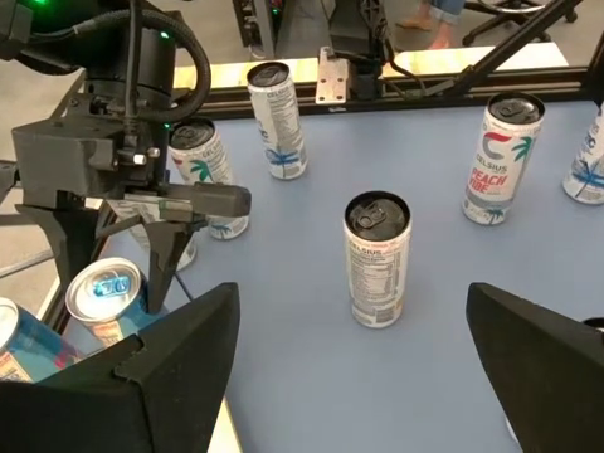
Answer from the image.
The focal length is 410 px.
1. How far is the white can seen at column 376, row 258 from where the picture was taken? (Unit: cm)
33.5cm
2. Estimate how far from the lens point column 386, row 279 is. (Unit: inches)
14.1in
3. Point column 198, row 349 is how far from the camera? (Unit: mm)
79mm
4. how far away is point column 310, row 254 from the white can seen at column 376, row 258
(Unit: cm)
18.2cm
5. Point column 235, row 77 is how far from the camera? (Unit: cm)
78.6cm
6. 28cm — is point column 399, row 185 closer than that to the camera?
no
